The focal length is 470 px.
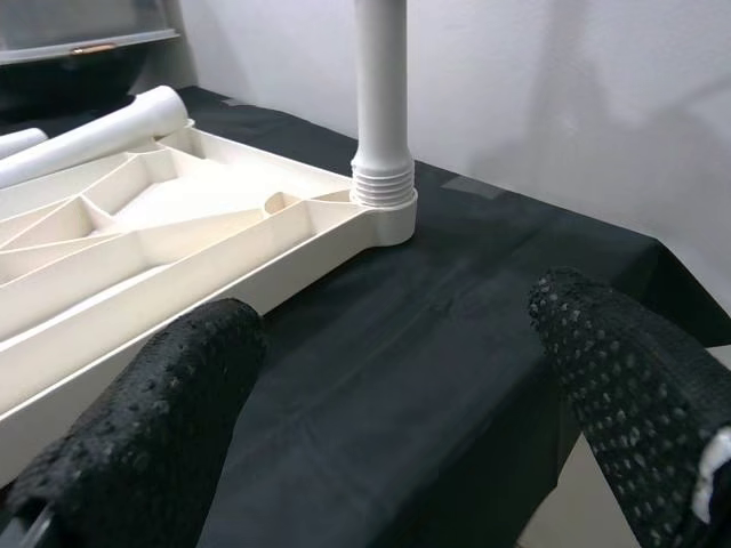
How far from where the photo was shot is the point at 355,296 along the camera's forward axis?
0.994 feet

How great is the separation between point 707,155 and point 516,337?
223 millimetres

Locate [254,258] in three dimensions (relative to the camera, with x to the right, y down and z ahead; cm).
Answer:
(-7.7, -1.2, 32.9)

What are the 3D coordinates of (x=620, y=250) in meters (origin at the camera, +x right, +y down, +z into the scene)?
(0.189, -0.019, 0.343)

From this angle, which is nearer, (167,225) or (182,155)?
(167,225)

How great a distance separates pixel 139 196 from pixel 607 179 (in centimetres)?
42.1

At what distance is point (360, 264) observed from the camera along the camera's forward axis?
0.333m

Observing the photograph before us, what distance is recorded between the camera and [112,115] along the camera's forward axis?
18.00 inches

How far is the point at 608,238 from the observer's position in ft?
1.180

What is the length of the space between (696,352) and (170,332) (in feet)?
0.262

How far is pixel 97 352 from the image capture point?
0.265 m

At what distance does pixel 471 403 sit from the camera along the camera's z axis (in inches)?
9.09

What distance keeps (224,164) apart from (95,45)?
1.349 ft

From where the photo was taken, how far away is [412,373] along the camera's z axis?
0.249m

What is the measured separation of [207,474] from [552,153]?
1.387 ft

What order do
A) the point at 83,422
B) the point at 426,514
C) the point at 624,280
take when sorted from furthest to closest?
the point at 624,280 > the point at 426,514 > the point at 83,422

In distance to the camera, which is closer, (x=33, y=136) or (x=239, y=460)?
(x=239, y=460)

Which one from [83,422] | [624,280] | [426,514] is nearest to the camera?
[83,422]

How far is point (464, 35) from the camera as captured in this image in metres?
0.433

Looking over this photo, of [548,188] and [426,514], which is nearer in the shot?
[426,514]

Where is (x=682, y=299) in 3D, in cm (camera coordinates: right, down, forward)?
(25.0, 1.8, 36.4)

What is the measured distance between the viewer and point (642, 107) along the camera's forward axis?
359mm

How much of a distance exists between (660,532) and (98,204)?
1.432 feet
